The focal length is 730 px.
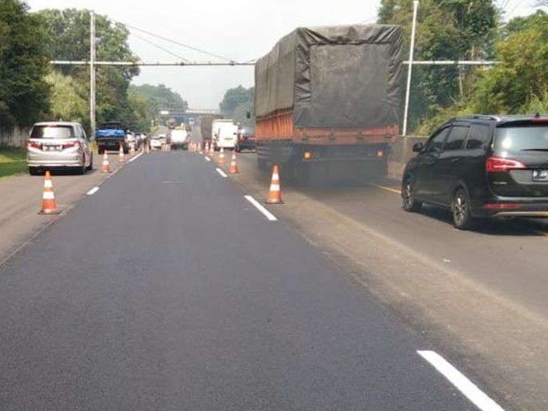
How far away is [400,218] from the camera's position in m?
14.0

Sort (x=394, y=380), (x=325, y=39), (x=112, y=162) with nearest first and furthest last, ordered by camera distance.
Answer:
(x=394, y=380) < (x=325, y=39) < (x=112, y=162)

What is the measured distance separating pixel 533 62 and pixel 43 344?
129ft

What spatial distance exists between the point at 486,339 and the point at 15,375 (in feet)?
12.1

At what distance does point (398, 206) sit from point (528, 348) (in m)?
10.3

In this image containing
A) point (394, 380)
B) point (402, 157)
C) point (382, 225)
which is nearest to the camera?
point (394, 380)

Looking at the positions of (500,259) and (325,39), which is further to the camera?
(325,39)

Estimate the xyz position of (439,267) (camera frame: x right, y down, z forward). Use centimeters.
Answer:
(201, 75, 912)

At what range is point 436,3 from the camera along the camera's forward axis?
6038 centimetres

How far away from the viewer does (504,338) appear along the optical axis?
609 cm

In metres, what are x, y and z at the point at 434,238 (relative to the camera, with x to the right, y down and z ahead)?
(2.44, 0.51, 11.47)

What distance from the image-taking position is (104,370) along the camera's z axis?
4991 millimetres

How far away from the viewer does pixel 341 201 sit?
55.9 ft

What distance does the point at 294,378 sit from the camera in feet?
16.3

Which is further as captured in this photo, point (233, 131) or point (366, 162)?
point (233, 131)

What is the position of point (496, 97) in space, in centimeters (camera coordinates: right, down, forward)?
(1226, -601, 4176)

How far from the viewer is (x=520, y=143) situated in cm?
1150

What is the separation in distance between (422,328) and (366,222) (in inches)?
281

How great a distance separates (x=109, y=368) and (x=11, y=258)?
4.68 metres

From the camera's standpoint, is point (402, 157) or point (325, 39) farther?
point (402, 157)

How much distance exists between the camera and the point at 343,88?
64.1ft

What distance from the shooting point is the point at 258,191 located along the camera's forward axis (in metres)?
19.5

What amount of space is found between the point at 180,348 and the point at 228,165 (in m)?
27.4
